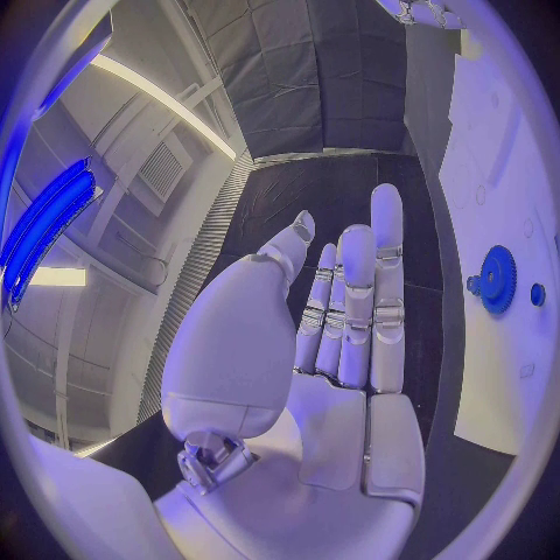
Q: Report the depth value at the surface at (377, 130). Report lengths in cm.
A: 77 cm.
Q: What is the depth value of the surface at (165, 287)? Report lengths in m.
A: 1.13 m.
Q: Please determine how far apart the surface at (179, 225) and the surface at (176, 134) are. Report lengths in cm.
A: 88 cm.
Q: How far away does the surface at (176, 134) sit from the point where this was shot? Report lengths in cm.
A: 124 cm.
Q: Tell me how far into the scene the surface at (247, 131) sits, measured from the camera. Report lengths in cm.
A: 99 cm.
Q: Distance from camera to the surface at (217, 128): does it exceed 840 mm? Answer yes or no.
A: Yes.
